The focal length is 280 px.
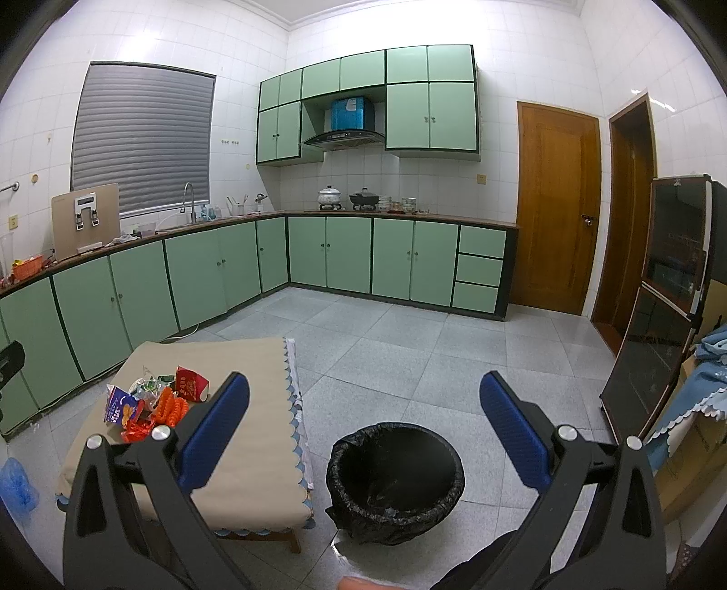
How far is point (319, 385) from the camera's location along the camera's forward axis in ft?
4.518

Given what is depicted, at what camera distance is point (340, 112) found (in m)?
2.282

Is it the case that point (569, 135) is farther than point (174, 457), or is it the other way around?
point (569, 135)

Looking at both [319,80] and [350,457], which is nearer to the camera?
[350,457]

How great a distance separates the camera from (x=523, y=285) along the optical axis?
2.380 meters

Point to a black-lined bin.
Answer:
[395, 477]

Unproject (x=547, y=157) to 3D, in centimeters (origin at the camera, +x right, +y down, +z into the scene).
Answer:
(166.2, -127.8, 192.3)

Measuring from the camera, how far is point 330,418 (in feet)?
3.813

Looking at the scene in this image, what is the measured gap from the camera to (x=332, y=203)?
8.585 ft

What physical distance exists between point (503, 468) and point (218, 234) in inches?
90.49

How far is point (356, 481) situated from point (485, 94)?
3008 millimetres

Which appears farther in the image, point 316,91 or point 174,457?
point 316,91

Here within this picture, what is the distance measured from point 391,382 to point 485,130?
2.329 meters

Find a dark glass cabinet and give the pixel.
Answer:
(668,318)

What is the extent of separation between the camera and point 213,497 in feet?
1.002

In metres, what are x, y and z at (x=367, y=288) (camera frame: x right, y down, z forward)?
(0.013, -0.070, 2.497)

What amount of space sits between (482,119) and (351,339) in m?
2.294

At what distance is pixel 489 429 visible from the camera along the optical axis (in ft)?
3.431

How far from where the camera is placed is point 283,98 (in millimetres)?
2308
